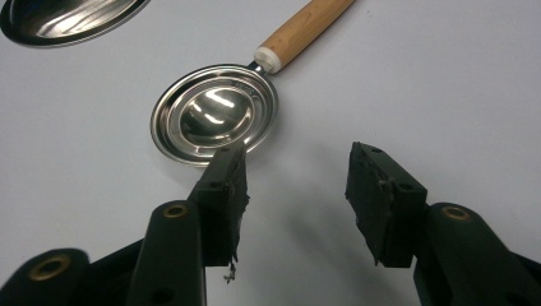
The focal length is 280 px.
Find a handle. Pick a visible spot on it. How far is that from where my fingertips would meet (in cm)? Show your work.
Where the fingertips would meet: pixel (291, 168), depth ≈ 11.2 cm
Handle: pixel (306, 24), depth ≈ 17.7 cm
Ahead = object depth - fingertip depth = 17.7 - 11.2 = 6.5 cm
Right of the fingertips ≈ 1.5 cm
Down from the fingertips ≈ -8.8 cm
Total distance = √(ahead² + right² + down²) = √(6.5² + 1.5² + (-8.8)²) = 11.0 cm
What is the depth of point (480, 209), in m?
0.130
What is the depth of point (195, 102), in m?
0.166
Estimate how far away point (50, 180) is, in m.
0.163
